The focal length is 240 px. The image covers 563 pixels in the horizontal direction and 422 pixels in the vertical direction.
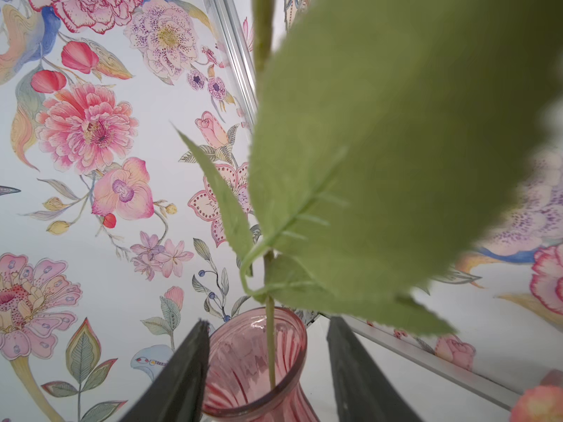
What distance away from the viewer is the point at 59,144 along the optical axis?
32.0 cm

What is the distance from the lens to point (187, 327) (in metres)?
0.434

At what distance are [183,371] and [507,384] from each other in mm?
440

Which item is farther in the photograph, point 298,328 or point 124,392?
point 124,392

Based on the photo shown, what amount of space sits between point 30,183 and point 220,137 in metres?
0.293

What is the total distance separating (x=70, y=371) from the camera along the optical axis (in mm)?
338

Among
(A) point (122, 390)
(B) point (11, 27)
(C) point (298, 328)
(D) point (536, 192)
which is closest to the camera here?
(C) point (298, 328)

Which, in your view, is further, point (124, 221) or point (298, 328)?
point (124, 221)

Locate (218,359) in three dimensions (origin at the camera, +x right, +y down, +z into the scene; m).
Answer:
(-0.054, 0.116, 0.198)

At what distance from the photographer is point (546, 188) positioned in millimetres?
237

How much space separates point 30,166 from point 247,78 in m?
0.379

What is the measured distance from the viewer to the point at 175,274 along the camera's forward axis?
421mm

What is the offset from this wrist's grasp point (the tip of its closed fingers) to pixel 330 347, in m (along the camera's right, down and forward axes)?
(0.025, 0.004, 0.002)

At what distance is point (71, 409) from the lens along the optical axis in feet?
1.114

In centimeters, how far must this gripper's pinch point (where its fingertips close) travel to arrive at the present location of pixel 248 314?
14.7

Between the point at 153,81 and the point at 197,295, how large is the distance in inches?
14.43

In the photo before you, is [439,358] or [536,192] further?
[439,358]

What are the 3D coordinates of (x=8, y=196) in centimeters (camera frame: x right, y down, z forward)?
(-36.9, -1.8, 29.3)

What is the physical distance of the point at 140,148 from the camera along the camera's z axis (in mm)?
381

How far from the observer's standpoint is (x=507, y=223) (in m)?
0.268

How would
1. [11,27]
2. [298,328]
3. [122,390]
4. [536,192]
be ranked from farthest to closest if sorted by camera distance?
1. [122,390]
2. [11,27]
3. [536,192]
4. [298,328]

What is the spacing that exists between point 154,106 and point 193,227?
0.211 m

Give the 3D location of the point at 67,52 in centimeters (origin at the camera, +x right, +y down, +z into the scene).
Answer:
(-31.9, -22.0, 32.2)

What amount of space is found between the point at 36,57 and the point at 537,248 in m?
0.651

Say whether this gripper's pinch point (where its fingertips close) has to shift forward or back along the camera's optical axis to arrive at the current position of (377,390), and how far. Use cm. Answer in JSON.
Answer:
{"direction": "back", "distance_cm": 3.2}

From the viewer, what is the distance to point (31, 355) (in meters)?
0.312

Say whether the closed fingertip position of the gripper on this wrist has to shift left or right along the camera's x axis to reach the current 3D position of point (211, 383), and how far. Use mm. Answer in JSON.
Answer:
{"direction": "left", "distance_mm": 48}
